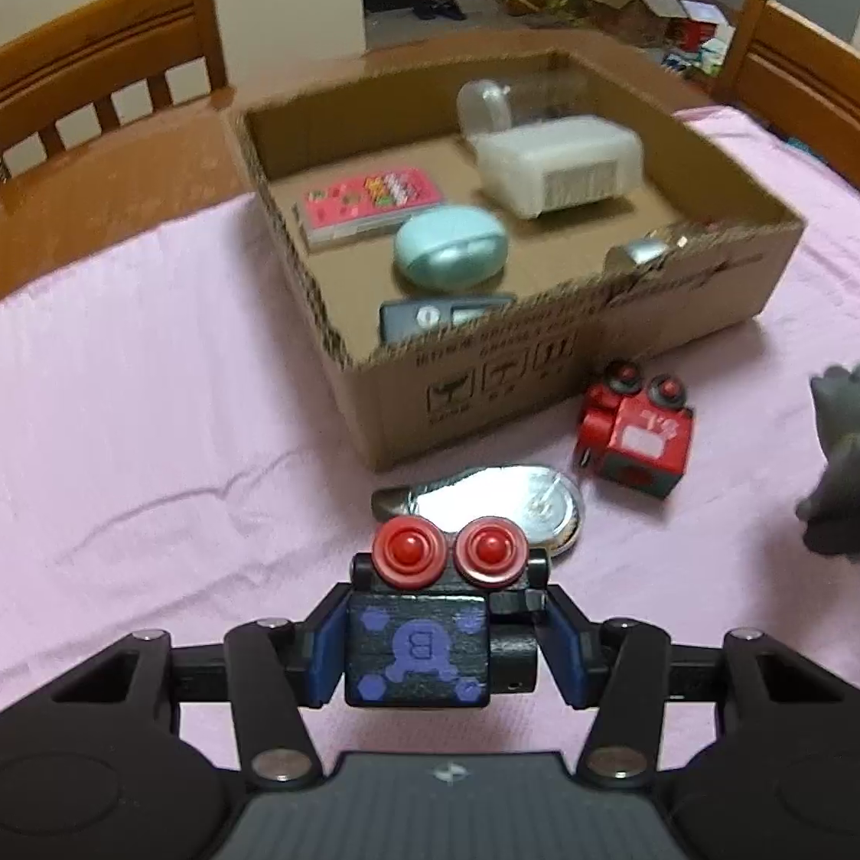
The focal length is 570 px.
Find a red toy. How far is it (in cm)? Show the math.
Position in the image: (636, 432)
Edges: (582, 407), (689, 445)
Size in pixels = √((689 − 582)² + (445 − 407)²) = 114 px
Physical size ≈ 5.0 cm
Distance = focal length × physical size / size in pixels = 570 × 5.0 / 114 = 25.0 cm
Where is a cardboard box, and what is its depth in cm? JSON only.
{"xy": [386, 111], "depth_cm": 34.1}
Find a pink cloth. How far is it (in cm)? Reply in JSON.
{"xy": [160, 467], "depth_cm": 24.8}
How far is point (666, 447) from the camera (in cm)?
22.7
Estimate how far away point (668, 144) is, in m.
0.303
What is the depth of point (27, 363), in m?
0.281
